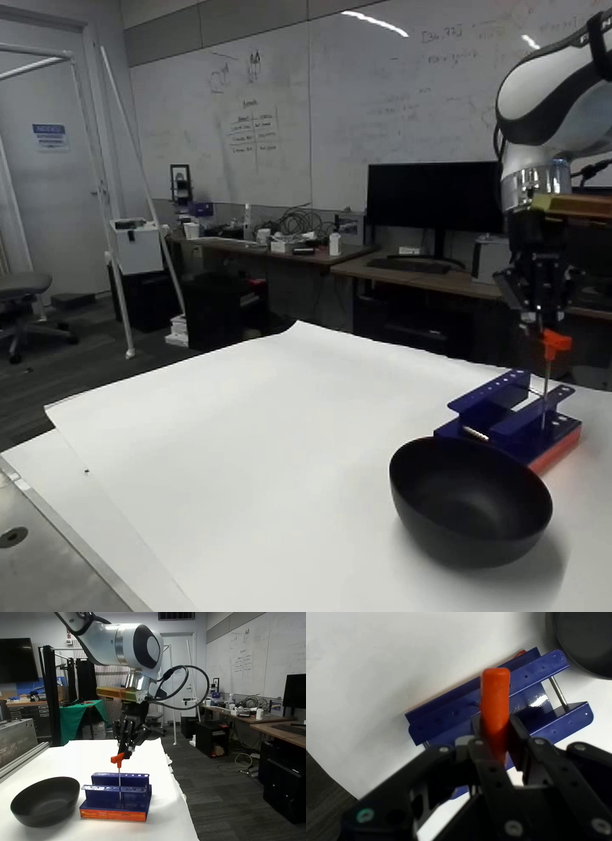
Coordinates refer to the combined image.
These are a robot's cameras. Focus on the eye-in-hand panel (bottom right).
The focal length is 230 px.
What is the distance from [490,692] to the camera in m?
0.15

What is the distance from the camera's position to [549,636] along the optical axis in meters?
0.32

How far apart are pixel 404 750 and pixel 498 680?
207 millimetres

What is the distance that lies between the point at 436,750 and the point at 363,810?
0.05 meters

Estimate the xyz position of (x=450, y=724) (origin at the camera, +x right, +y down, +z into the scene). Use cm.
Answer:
(-0.9, -0.2, 25.3)

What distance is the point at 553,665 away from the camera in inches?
10.33

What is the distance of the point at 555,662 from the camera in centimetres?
26.3

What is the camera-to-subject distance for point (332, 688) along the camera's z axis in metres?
0.31

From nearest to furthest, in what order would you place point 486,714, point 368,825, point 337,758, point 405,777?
point 368,825, point 405,777, point 486,714, point 337,758

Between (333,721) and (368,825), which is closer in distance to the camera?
(368,825)

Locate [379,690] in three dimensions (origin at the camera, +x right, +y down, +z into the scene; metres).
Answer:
(-0.106, -0.048, 0.314)

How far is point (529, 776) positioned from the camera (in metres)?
0.12

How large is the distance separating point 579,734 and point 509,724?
0.23 meters

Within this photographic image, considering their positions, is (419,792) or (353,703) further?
(353,703)

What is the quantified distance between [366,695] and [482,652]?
6.61 inches

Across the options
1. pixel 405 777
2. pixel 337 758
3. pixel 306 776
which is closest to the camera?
pixel 405 777

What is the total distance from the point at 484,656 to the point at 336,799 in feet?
3.72

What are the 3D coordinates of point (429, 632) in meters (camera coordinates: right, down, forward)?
(-0.041, -0.129, 0.321)

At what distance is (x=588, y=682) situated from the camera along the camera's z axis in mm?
334

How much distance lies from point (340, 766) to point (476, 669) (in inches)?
8.75

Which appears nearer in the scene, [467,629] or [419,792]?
[419,792]

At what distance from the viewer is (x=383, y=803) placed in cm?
8.3

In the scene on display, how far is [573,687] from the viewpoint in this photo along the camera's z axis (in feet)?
1.09
